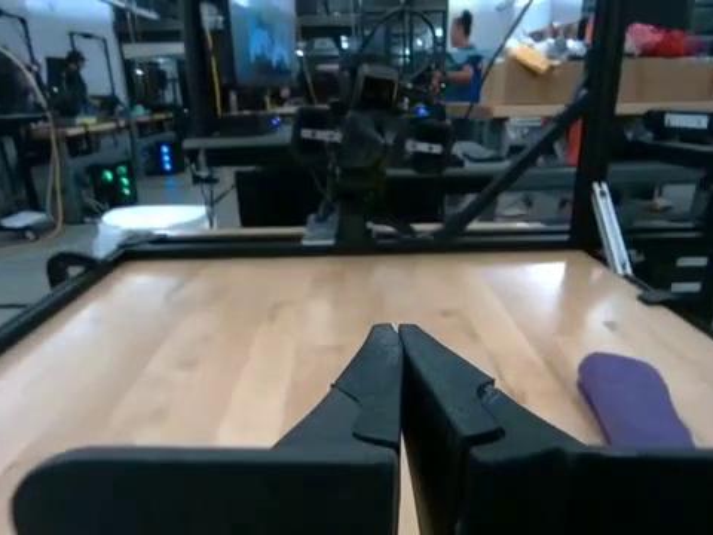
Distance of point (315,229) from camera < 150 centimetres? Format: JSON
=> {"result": true}
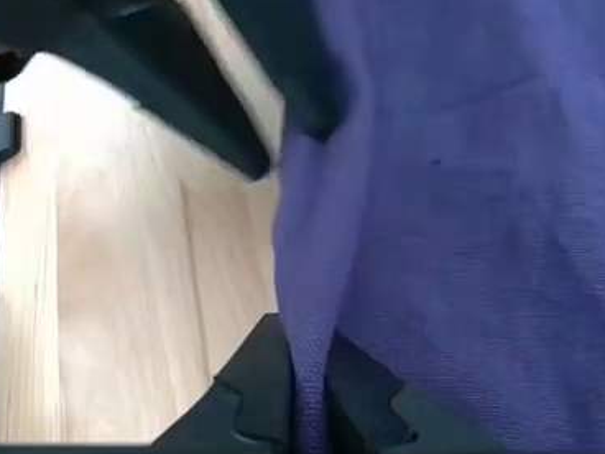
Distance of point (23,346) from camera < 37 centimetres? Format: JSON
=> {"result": true}
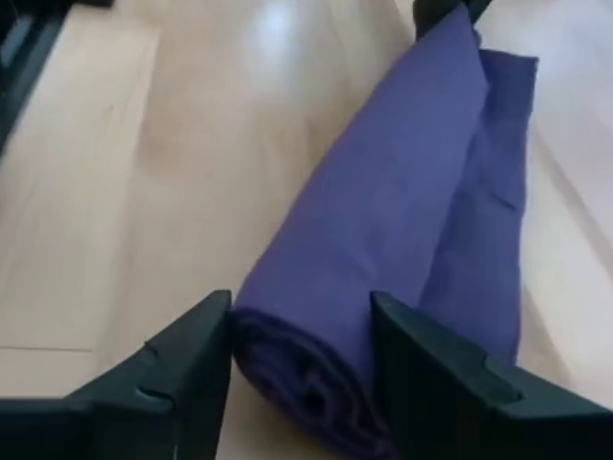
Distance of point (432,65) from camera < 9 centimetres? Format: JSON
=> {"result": false}
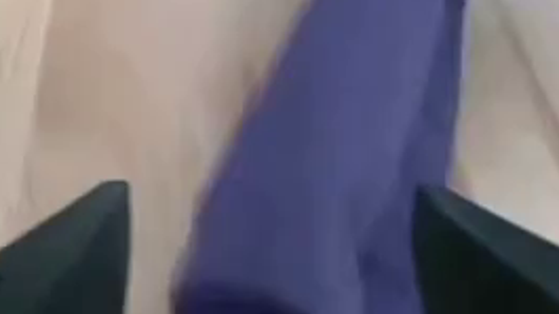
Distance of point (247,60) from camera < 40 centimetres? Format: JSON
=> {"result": true}
